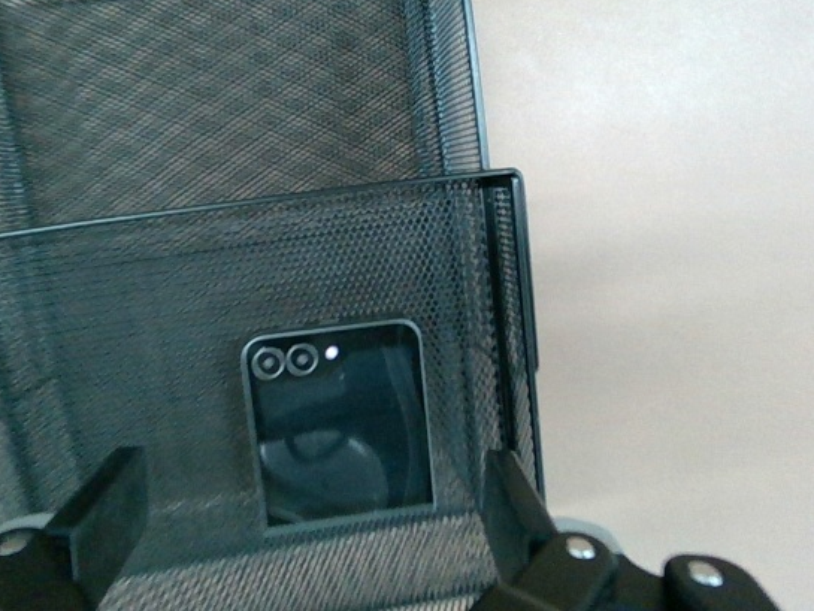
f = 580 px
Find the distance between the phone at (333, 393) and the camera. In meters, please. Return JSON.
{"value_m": 0.229}
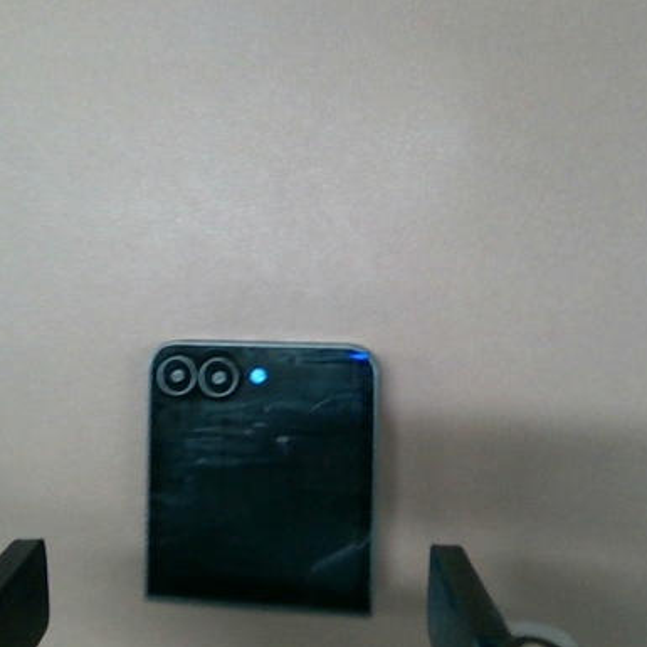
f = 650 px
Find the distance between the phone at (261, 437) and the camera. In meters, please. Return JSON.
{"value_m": 0.202}
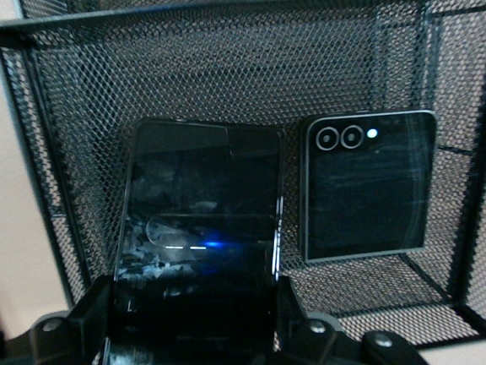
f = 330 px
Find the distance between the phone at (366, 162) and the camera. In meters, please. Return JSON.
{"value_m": 0.170}
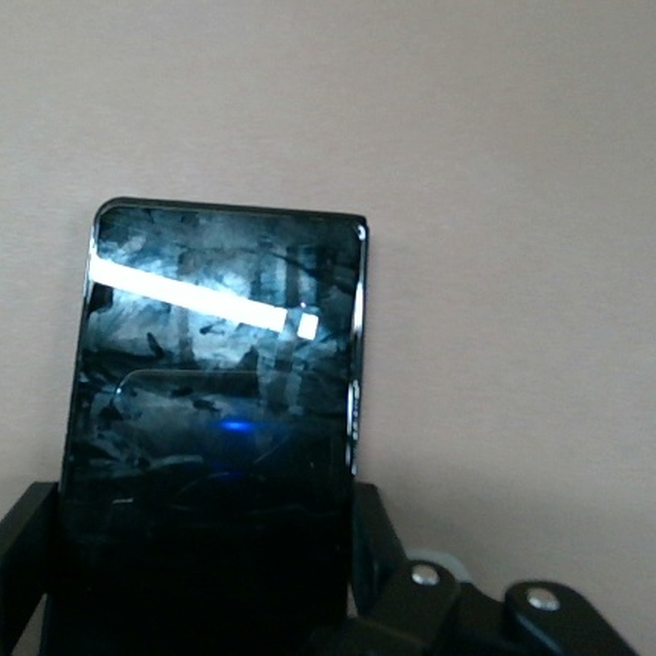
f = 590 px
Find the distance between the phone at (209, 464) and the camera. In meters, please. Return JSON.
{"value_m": 0.143}
